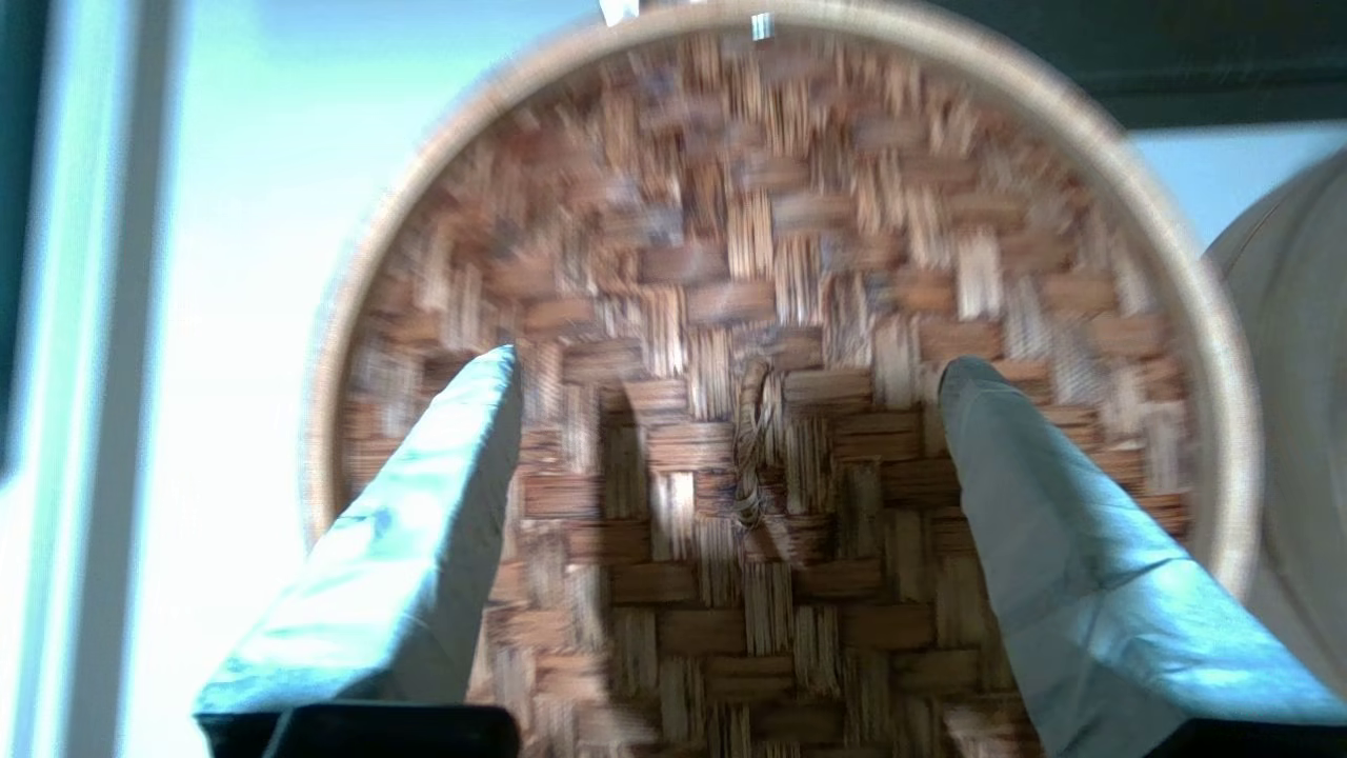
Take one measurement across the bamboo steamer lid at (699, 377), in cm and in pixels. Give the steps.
True size ≈ 28.3 cm
Endpoints: (314, 377), (1248, 377)
Size in the image = 1248 - 314 = 934 px
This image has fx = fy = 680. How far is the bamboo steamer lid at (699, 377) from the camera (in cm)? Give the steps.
Distance = focal length * true size / size in the image = 680 * 28.3 / 934 = 20.6 cm
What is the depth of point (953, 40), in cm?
20.3
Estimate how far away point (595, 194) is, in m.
0.22
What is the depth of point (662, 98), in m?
0.22
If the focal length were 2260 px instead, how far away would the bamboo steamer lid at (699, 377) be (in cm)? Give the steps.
Distance = focal length * true size / size in the image = 2260 * 28.3 / 934 = 68.5 cm
